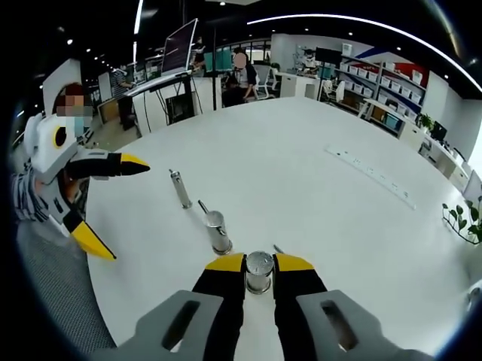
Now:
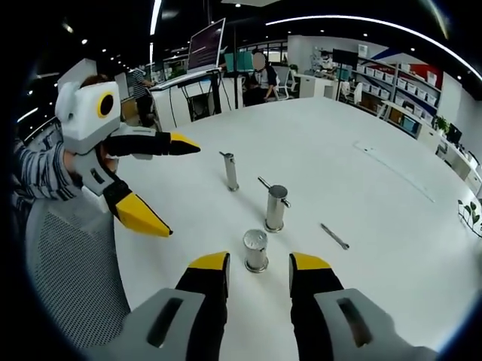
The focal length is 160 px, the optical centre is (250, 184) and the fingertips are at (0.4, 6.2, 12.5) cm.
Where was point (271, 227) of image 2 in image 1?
[219, 250]
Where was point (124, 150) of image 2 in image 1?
[84, 175]
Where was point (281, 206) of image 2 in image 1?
[217, 233]
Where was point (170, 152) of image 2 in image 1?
[122, 172]
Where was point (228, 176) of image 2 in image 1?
[178, 194]
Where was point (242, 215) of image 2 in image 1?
[194, 234]
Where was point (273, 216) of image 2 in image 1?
[217, 241]
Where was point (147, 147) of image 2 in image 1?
[101, 169]
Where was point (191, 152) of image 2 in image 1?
[142, 171]
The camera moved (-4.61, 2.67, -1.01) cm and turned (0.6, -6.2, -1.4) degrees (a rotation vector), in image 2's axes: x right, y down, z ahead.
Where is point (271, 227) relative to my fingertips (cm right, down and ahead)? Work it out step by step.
In image 1: (219, 250)
Lens distortion: too large to triangulate
Estimated depth ≈ 19.3 cm
Right of the camera ≈ 2.6 cm
Down from the camera ≈ 5.4 cm
From the fingertips = (right, down, depth) - fingertips = (2.6, 5.4, 19.3) - (0.4, 6.2, 12.5) = (2.2, -0.8, 6.8) cm
Between the fingers? no
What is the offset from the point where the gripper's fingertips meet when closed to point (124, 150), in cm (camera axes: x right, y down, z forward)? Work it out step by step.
In image 1: (84, 175)
Lens distortion: too large to triangulate
Estimated depth ≈ 15.6 cm
Right of the camera ≈ -16.3 cm
Down from the camera ≈ -4.4 cm
From the fingertips = (right, down, depth) - fingertips = (-16.3, -4.4, 15.6) - (0.4, 6.2, 12.5) = (-16.7, -10.6, 3.1) cm
Between the fingers? no
